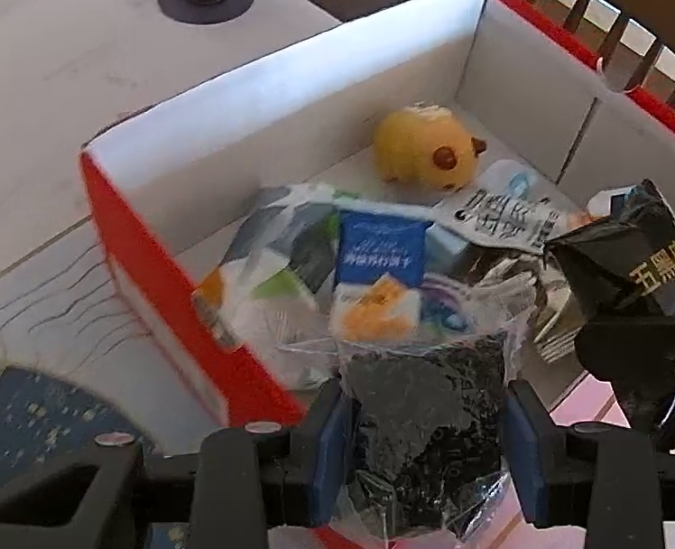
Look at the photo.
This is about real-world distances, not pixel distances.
Q: How much is the distance from the spot at pixel (205, 143) to the spot at pixel (609, 185)? Tell me briefly.
A: ~251 millimetres
Q: How much is the distance from the spot at pixel (429, 183) to the spot at pixel (171, 144)? Tell me briefly.
A: ~149 millimetres
Q: How much is the distance from the spot at pixel (457, 51) to the spot at pixel (114, 267)? Tell me briefly.
A: ~262 millimetres
Q: How far is the spot at pixel (114, 267) from where the picture was taken? Answer in a sentence.
A: It's roughly 337 millimetres from the lens.
Q: Order the spot at pixel (429, 183) and the spot at pixel (171, 144) by distance to the camera: which is closest? Tell me briefly.
A: Going with the spot at pixel (171, 144).
Q: I'd like the distance from the camera to the spot at pixel (609, 185). Tell me briefly.
A: Around 404 millimetres.
Q: Which one is more in the foreground, the spot at pixel (457, 51) or the spot at pixel (205, 143)? Tell me briefly.
A: Going with the spot at pixel (205, 143).
Q: How far away does the spot at pixel (231, 192) sit from the point where this was shot? Answer in a sentence.
A: The camera is 375 millimetres from the spot at pixel (231, 192).
